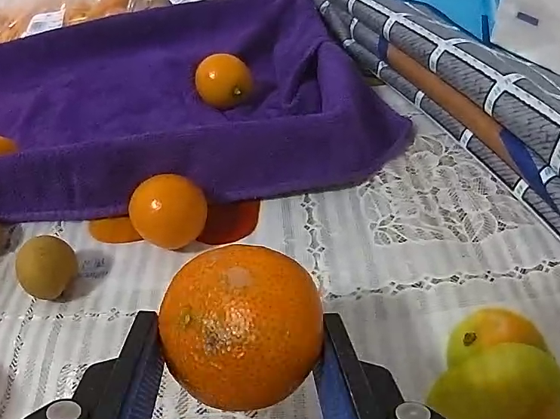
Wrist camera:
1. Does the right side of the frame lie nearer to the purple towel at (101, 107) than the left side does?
no
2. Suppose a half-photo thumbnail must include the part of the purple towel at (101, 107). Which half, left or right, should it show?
left
